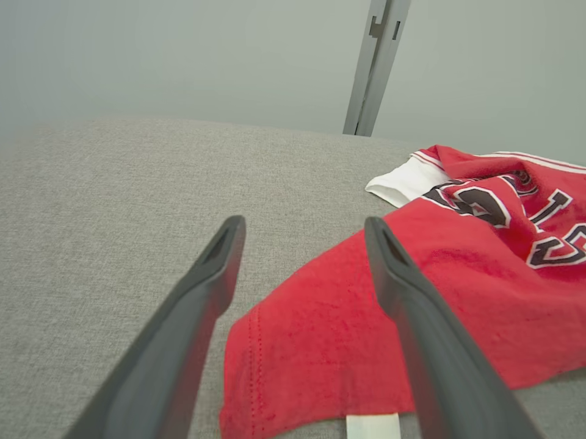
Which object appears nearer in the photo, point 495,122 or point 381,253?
point 381,253

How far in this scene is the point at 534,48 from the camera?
602 mm

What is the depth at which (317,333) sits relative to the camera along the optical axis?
15.9 centimetres

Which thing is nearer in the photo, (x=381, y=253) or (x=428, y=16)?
(x=381, y=253)

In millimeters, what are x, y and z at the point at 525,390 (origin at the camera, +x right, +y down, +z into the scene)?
(137, 101, 168)

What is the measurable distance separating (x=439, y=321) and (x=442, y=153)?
1.088 feet

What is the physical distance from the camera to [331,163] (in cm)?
33.7

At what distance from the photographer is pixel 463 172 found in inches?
11.56

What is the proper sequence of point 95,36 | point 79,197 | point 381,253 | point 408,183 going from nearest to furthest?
point 381,253 < point 79,197 < point 408,183 < point 95,36

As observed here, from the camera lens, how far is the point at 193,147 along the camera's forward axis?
0.335 m

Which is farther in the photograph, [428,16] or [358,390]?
[428,16]

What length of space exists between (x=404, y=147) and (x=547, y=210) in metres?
0.216

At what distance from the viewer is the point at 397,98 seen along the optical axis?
2.198 ft

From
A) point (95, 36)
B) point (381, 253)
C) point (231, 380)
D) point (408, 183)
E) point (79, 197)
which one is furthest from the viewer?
point (95, 36)

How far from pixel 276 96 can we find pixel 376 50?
0.773ft

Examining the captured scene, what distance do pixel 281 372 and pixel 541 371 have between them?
0.148m

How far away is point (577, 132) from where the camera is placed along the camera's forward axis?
731 mm

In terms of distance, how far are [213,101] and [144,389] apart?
0.676m

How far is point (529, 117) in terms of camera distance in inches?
27.68

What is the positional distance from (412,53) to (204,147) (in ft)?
1.725

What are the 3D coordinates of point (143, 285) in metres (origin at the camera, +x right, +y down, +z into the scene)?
(-0.096, 0.042, 0.191)

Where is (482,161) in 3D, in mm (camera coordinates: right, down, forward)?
(186, -57, 280)

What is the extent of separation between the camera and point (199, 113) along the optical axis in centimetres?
66.2
